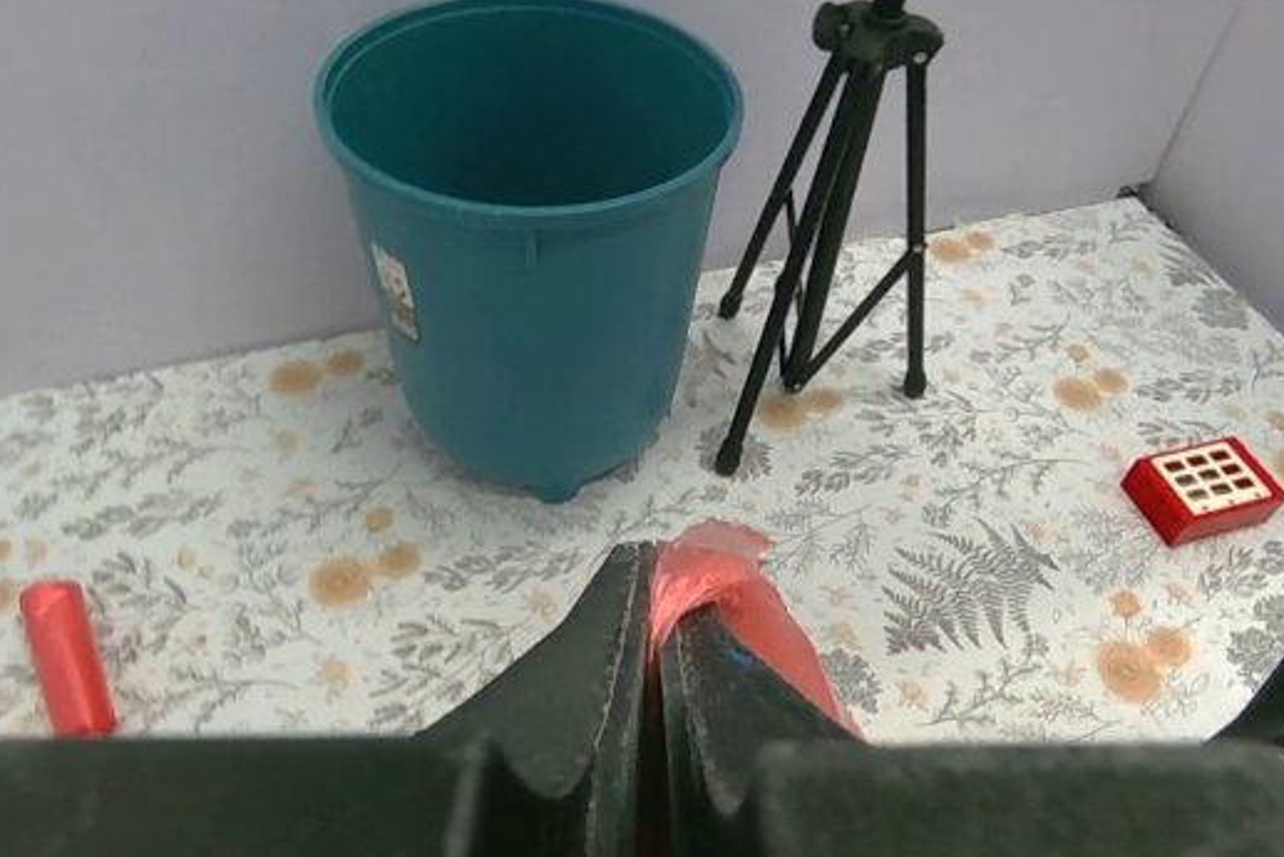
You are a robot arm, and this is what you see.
Operator: the red square toy, width
a: 7.1 cm b: 4.0 cm c: 12.7 cm
Robot: a: 7.1 cm
Operator: Say how far the red square toy at [1198, 493] is from the black tripod at [868, 36].
a: 21.9 cm b: 42.3 cm
Robot: b: 42.3 cm
Operator: How far does the camera sit from the black tripod?
a: 34.4 cm b: 55.4 cm c: 89.2 cm d: 143.6 cm
Robot: b: 55.4 cm
Operator: What's the end-to-end length of the red square toy?
a: 10.2 cm b: 47.7 cm c: 4.7 cm d: 22.1 cm
Robot: a: 10.2 cm
